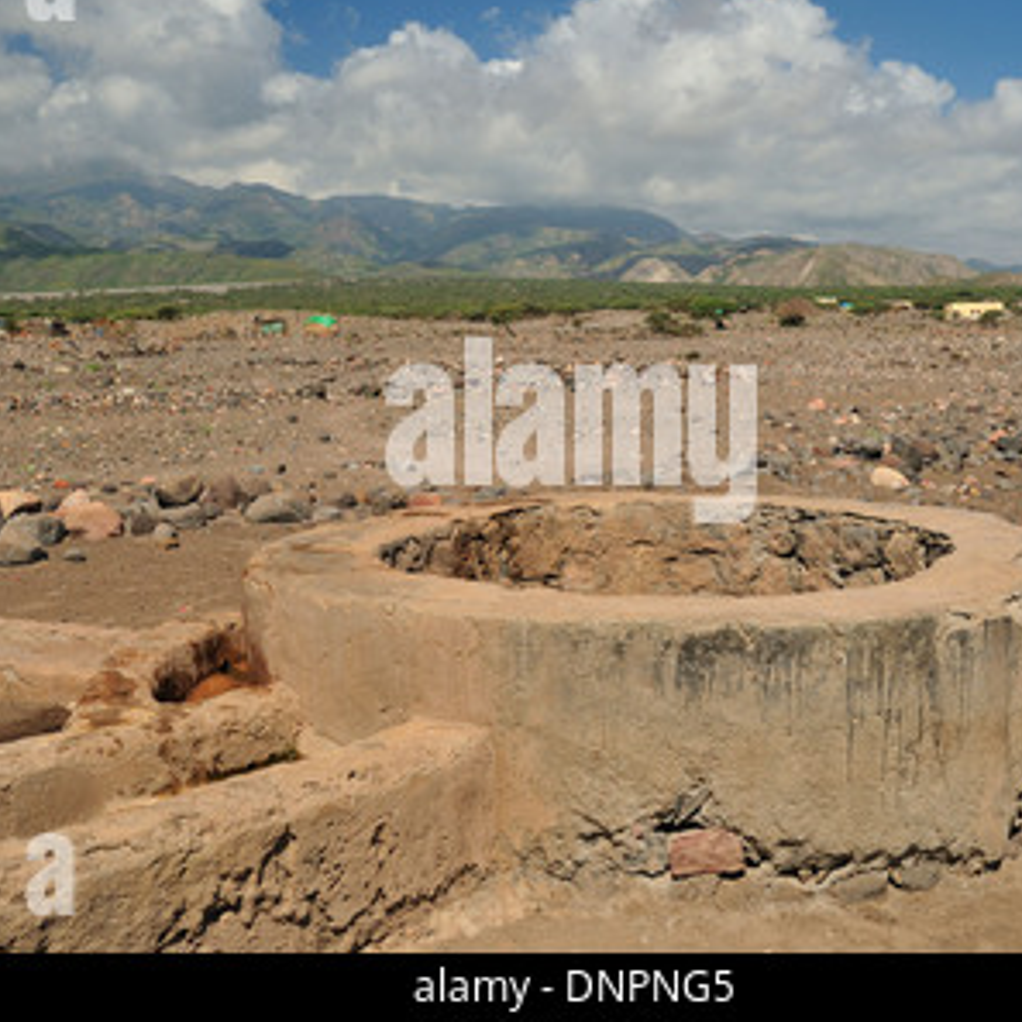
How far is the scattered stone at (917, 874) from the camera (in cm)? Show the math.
Edge pixels: (889, 872), (943, 875)
Actual size ≈ 21.6 cm
Size in the image = √((943 − 889)² + (875 − 872)²) = 54 px
Focal length ≈ 1020 px
Depth = focal length × actual size / size in the image = 1020 × 21.6 / 54 = 408.0 cm
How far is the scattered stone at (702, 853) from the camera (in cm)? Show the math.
Edge pixels: (666, 855), (746, 851)
Actual size ≈ 31.7 cm
Size in the image = √((746 − 666)² + (855 − 851)²) = 80 px
Depth = focal length × actual size / size in the image = 1020 × 31.7 / 80 = 404.2 cm
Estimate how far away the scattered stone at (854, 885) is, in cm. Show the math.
Edge pixels: (827, 892), (889, 882)
Actual size ≈ 25.1 cm
Size in the image = √((889 − 827)² + (892 − 882)²) = 63 px
Depth = focal length × actual size / size in the image = 1020 × 25.1 / 63 = 406.4 cm
